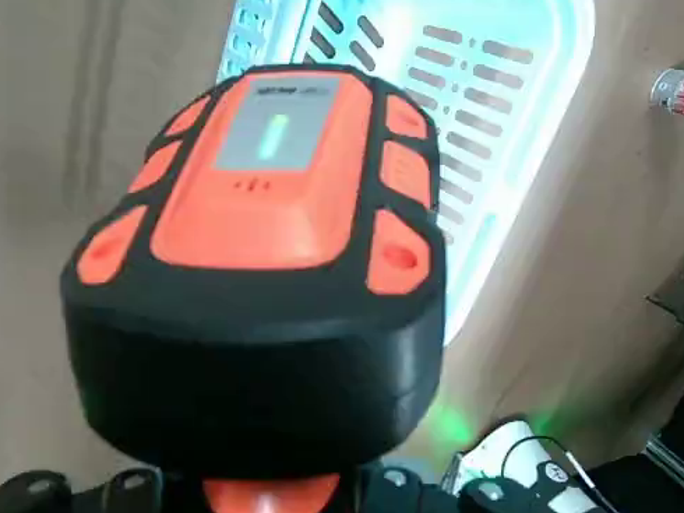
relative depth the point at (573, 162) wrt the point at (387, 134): 61.4 centimetres
